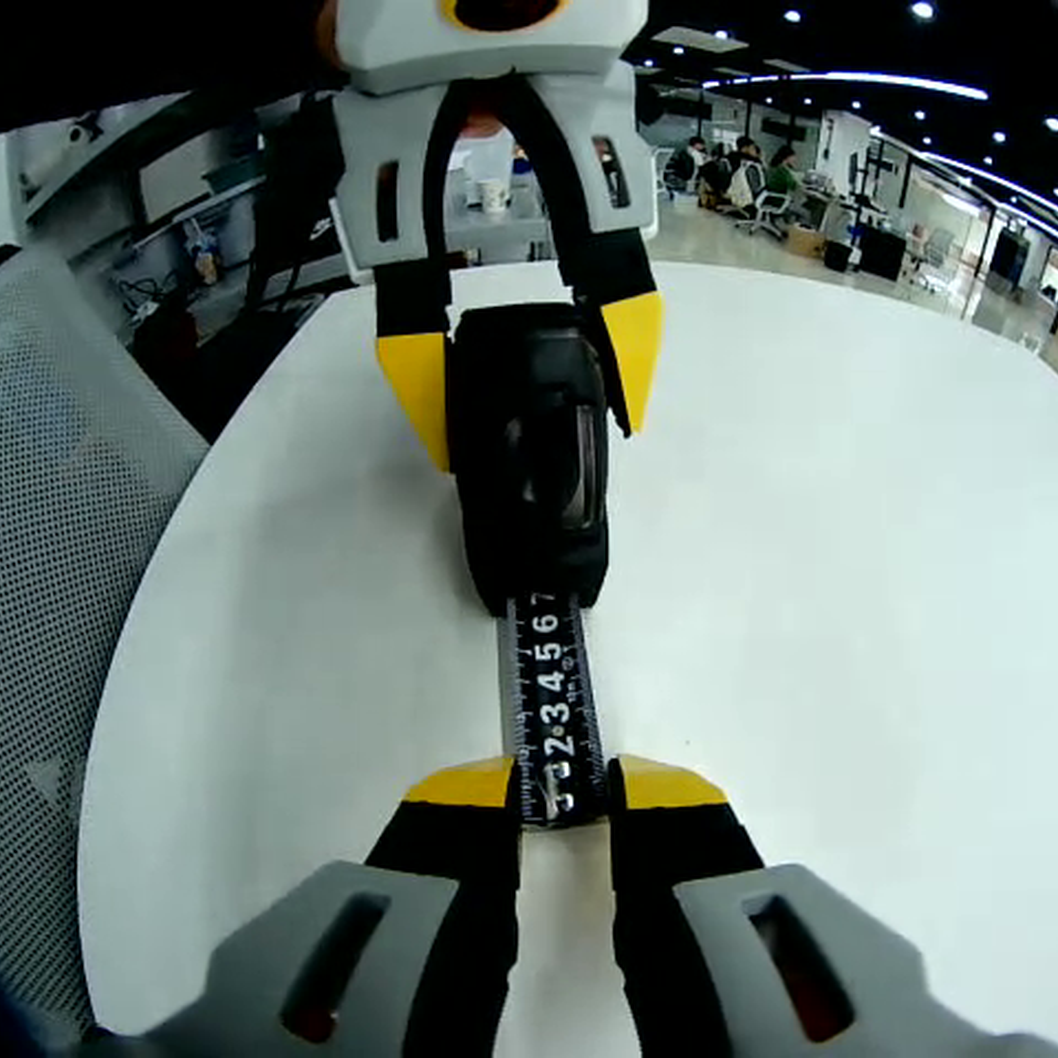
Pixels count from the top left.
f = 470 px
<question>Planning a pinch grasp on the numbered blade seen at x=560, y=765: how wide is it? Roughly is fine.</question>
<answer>It's about 0.02 meters across.</answer>
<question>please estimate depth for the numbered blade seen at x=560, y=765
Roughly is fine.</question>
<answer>Depth: 0.12 meters.</answer>
